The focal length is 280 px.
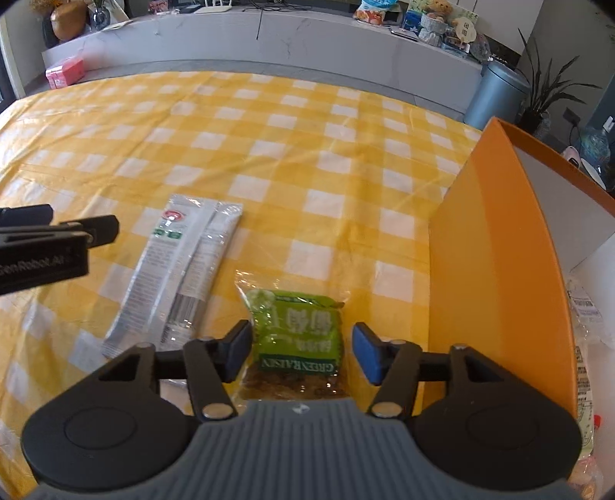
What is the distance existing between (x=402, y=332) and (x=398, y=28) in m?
1.596

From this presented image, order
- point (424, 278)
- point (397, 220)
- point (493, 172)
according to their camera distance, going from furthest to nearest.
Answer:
point (397, 220), point (424, 278), point (493, 172)

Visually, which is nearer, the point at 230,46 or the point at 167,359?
the point at 167,359

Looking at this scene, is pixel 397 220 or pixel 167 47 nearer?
pixel 397 220

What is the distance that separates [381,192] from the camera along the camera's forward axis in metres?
0.244

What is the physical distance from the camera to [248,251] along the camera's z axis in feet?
0.655

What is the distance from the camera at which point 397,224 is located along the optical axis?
22.8 centimetres

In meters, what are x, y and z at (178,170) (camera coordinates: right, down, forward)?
(-0.110, -0.081, 0.236)

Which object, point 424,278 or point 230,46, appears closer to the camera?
point 424,278

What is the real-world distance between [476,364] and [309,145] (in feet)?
0.812

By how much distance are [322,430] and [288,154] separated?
0.246m

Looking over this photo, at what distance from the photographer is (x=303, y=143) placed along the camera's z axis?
0.886 ft

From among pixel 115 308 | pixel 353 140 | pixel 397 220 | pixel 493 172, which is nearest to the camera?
pixel 493 172

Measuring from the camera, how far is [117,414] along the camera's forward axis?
0.049 metres

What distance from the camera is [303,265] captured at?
19.9 cm

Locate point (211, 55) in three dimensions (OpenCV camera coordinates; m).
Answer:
(-0.496, -1.121, 1.241)

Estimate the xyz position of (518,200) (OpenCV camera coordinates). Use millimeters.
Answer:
(103, -28, 107)

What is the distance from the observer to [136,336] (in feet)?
0.507

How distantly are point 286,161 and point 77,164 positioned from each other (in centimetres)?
23.2

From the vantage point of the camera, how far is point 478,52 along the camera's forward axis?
1019mm

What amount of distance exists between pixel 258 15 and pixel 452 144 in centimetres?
133.3

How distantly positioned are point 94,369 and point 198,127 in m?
0.249

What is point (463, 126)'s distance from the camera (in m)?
0.346
